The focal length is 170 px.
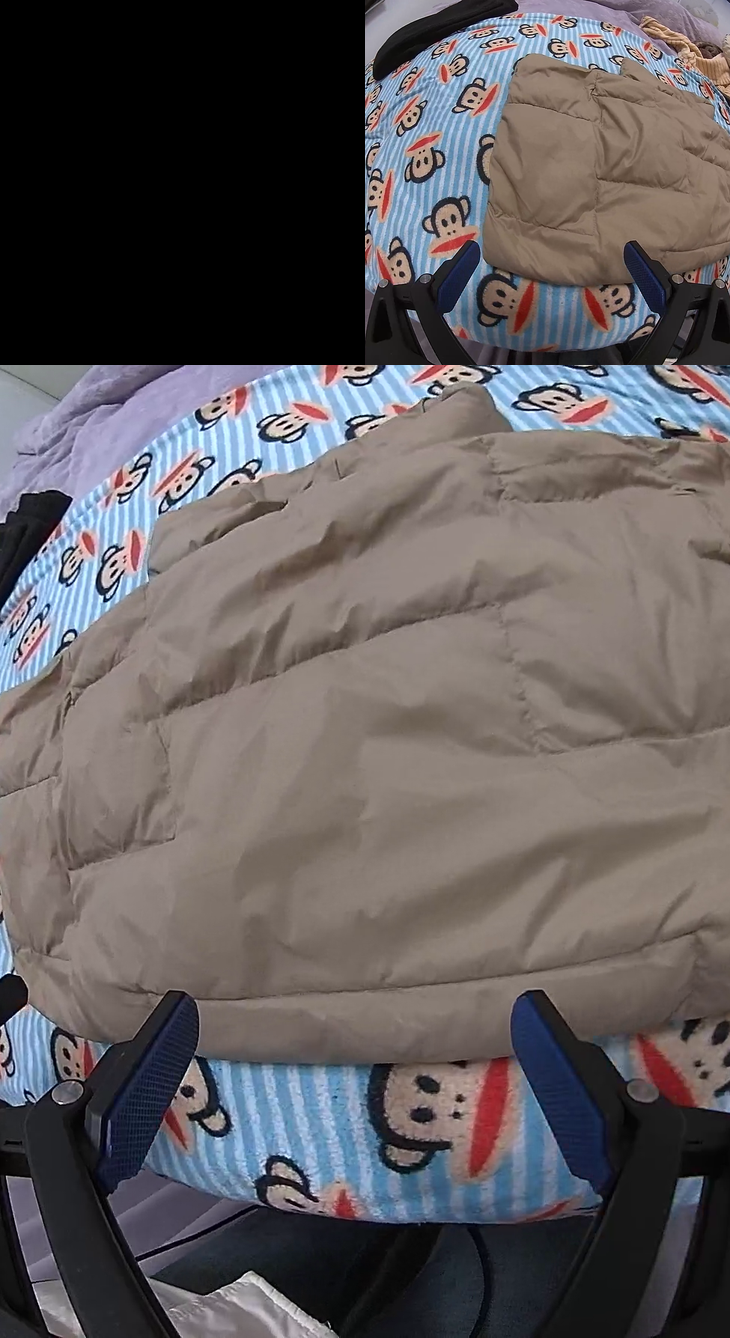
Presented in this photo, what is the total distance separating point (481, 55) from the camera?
0.845 ft

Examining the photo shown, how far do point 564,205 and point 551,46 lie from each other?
34.8cm

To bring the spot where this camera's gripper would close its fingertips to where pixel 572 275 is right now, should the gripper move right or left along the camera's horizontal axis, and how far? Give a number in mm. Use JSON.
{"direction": "right", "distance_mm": 22}

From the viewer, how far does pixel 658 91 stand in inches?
7.89

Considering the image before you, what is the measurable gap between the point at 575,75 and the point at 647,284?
0.760 feet

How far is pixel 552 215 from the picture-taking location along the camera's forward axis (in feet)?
0.530

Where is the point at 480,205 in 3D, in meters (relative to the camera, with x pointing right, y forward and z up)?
(-0.080, 0.197, -0.027)

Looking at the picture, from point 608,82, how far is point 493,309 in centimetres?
31.6

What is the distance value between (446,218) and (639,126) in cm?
25.4

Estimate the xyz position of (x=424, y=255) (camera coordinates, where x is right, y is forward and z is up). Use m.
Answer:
(-0.153, 0.160, -0.086)

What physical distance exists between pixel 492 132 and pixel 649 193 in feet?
0.696

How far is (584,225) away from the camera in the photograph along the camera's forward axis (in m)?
0.169

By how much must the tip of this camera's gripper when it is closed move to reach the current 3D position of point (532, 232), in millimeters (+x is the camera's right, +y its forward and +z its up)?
(-17, 34, -6)

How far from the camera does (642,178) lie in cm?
17.3

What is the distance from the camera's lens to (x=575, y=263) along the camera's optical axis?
15.7 cm

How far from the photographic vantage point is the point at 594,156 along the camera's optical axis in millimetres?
171

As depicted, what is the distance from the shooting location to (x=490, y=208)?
6.33 inches

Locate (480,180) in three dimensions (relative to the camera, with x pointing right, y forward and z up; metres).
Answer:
(-0.084, 0.204, 0.003)

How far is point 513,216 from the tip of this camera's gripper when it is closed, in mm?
50

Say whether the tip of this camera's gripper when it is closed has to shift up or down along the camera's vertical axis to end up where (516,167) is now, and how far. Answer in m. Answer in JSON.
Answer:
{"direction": "up", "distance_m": 0.057}

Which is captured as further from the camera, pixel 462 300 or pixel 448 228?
pixel 448 228

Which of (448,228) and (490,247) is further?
(448,228)

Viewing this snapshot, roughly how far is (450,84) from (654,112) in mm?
327

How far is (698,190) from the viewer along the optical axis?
18.7cm
